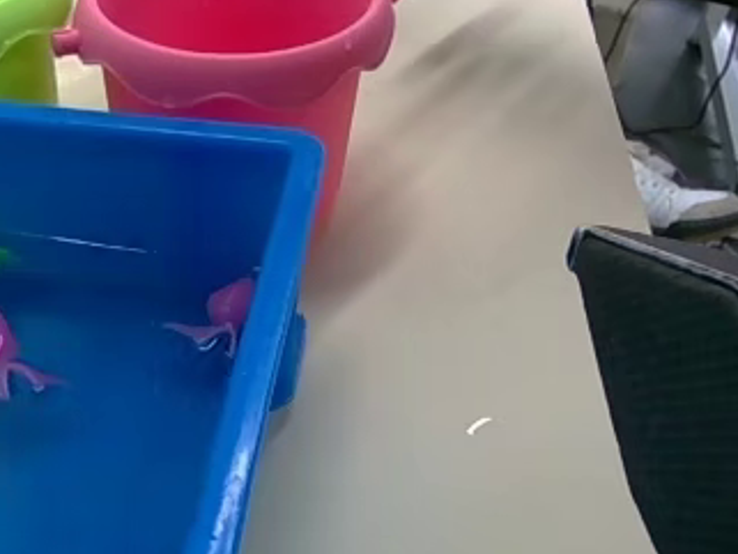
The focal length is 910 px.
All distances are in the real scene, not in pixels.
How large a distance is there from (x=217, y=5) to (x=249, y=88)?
9.2 centimetres

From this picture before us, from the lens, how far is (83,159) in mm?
278

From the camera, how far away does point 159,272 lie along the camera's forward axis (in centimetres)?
29.8

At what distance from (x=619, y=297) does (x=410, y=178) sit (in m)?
0.302

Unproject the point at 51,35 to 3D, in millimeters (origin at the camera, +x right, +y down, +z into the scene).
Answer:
(-110, -84, 305)

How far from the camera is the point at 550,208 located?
0.383 meters

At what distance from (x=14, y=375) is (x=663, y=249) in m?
0.236

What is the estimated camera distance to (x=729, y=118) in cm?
162.2

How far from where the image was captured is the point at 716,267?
8.1 cm

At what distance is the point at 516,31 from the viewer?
0.462 m

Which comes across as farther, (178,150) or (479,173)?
(479,173)

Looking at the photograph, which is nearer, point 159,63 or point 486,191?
point 159,63

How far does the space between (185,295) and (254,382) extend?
113 mm

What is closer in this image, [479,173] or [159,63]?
[159,63]

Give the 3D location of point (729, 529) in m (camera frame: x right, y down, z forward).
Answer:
(0.028, 0.020, 0.075)

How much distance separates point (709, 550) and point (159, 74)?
0.244m

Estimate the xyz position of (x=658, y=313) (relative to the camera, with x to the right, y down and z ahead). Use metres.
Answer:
(0.025, 0.003, 0.085)

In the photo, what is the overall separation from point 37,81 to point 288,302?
16.1 cm

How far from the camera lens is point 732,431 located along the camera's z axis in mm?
74

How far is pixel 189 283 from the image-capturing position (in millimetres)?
299

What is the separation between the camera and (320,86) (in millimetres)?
295
